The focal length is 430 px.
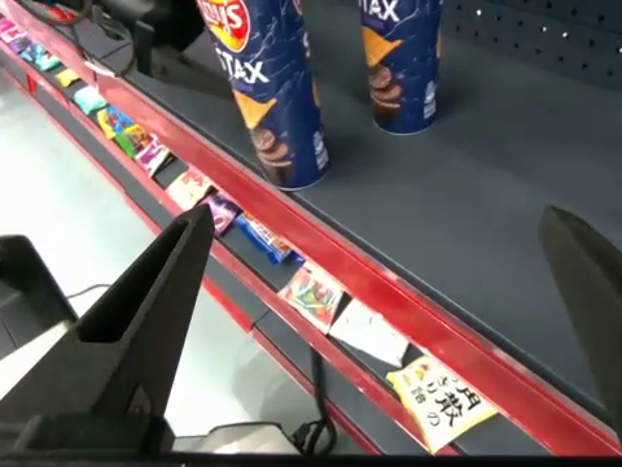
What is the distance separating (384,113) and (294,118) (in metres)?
0.11

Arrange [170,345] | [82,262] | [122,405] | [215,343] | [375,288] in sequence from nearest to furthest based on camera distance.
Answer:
[122,405], [170,345], [375,288], [215,343], [82,262]

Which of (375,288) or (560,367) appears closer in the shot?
(560,367)

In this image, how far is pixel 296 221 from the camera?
1.254 feet

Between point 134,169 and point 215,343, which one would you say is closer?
point 134,169

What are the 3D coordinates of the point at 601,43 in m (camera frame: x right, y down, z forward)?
(0.273, -0.179, 0.381)

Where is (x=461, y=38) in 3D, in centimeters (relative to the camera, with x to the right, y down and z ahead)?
(17.5, -22.7, 48.3)

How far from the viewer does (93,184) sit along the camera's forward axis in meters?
1.90

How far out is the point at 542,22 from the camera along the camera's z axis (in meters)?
0.41

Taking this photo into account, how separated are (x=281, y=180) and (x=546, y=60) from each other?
0.31 meters

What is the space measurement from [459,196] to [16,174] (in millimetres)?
2295

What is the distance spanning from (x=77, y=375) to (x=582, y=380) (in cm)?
27.1

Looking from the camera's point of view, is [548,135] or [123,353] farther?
[548,135]

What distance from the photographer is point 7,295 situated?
548 mm

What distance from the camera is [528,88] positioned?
0.41m

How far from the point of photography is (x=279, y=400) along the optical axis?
3.962ft

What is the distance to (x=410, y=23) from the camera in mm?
314

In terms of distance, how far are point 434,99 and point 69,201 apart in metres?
1.88

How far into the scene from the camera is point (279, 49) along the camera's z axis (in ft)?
0.90

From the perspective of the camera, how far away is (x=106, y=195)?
6.035 ft

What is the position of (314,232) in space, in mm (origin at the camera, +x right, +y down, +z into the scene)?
(3, 0, 368)

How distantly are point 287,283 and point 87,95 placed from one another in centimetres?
95.7

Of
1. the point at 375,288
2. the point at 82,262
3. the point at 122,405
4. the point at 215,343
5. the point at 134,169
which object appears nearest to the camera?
the point at 122,405
